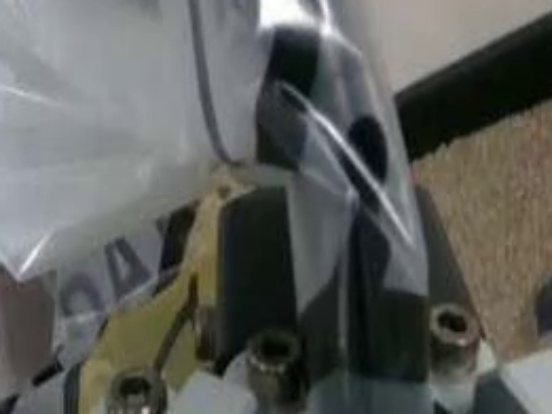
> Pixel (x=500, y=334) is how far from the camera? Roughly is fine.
Somewhere near 17 inches.
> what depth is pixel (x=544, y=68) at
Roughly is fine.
Pixel (x=544, y=68) sits about 18 inches away.
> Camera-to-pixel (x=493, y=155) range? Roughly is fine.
Roughly 19 inches.
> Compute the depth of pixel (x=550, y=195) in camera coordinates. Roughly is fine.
18 inches.
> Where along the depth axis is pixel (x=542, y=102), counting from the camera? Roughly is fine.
It's about 19 inches away.
